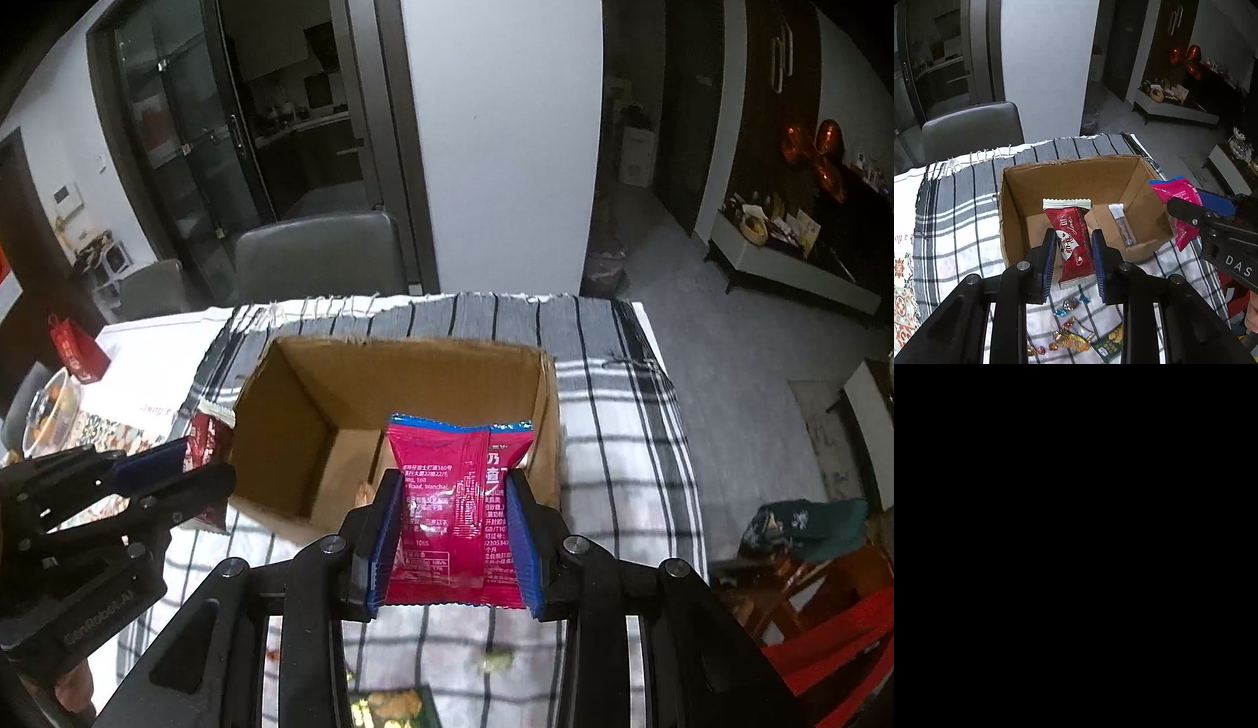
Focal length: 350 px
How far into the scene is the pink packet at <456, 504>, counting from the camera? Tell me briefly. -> The pink packet at <456, 504> appears at a camera distance of 10.8 centimeters.
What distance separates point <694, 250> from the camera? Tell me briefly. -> Looking through the camera, point <694, 250> is about 188.2 centimeters away.
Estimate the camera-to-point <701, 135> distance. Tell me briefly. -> From the viewpoint of this photo, point <701, 135> is 156.0 centimeters away.
